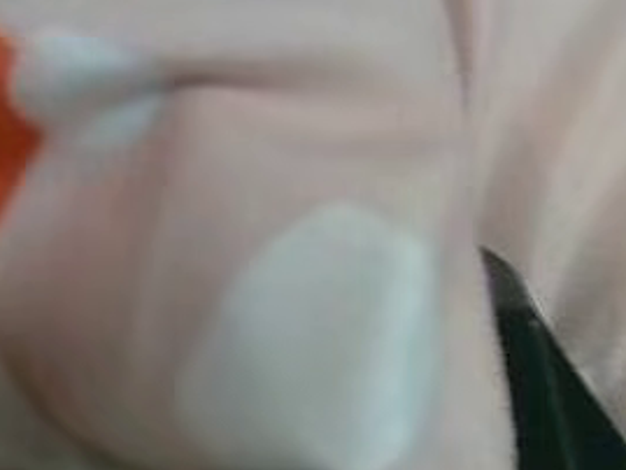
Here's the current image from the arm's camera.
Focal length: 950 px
camera range to the point at 352,154 = 0.07 m
the point at 340,101 distance from lens = 0.07 m
viewer distance to the point at 105,70 = 0.07 m
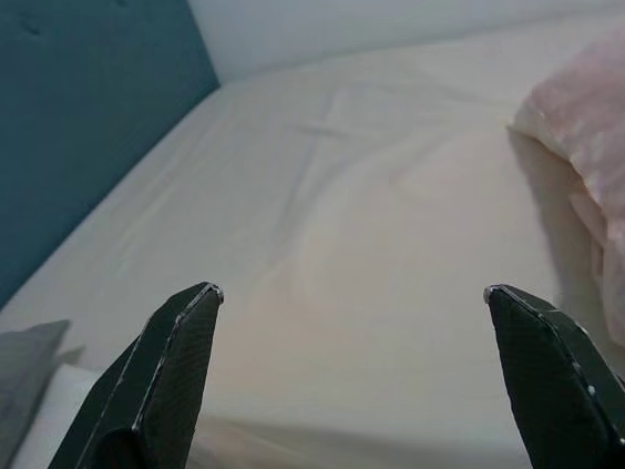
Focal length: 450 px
camera range to the point at 185,169 = 0.76 m
the point at 274,454 distance from lens = 0.34 m
viewer distance to the point at 152,53 = 0.85 m
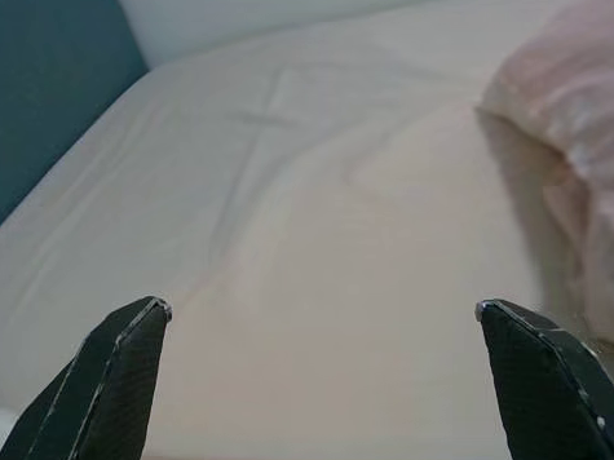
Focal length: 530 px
camera range to the point at 282,376 = 0.37 m
the point at 330,439 distance from lens = 0.32 m
viewer distance to the point at 109,106 = 0.92 m
